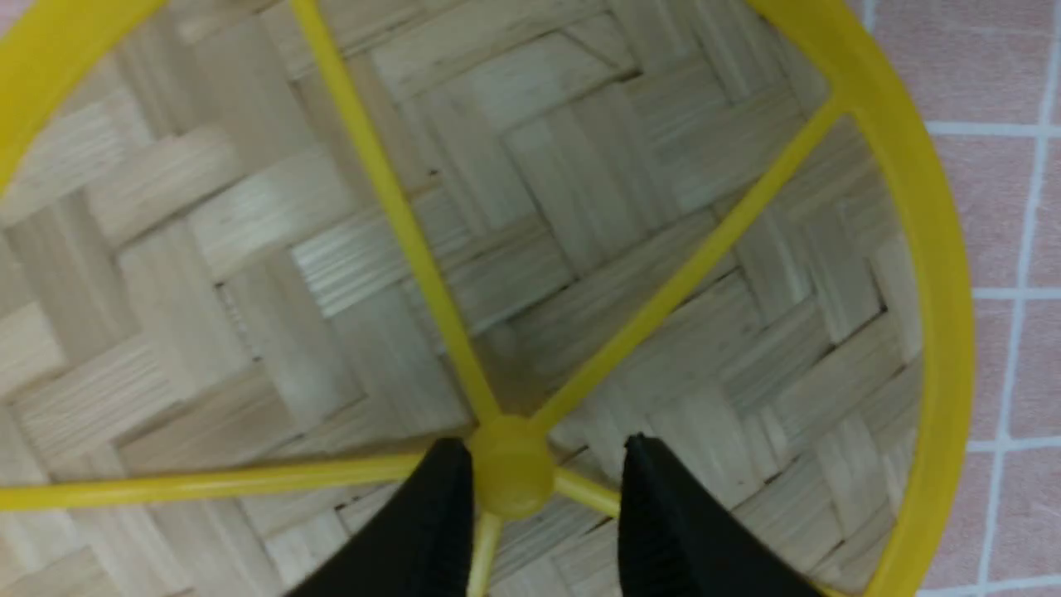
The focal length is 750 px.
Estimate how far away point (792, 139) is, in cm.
15.2
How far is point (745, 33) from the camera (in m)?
0.15
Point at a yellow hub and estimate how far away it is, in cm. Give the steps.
Position in the image: (514, 465)
Endpoints: (505, 415), (521, 518)
Apparent span = √((521 − 505)² + (518 − 415)²) = 104 px
Actual span ≈ 1.7 cm
Depth = focal length × actual span / apparent span = 750 × 1.7 / 104 = 12.3 cm
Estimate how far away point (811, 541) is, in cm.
16.2
